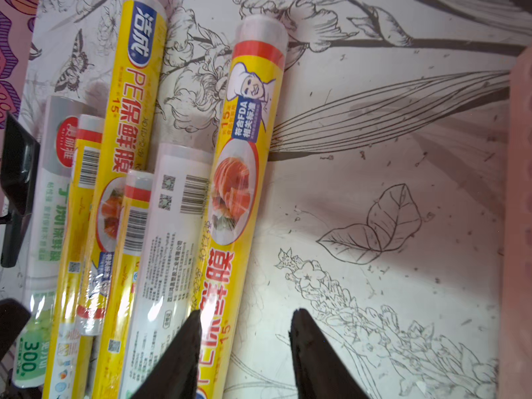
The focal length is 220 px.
### How far forward is the outermost silvery roll at (181, 173), measured from the fingertips along where the gripper points?
9.2 cm.

### Could you work out how far sideways the hand must move to line up with the outermost silvery roll at (181, 173)?
5.0 cm to the left.

### Does the robot need to move its hand up or down, as its camera sees things, to point at the outermost silvery roll at (181, 173)?
Up.

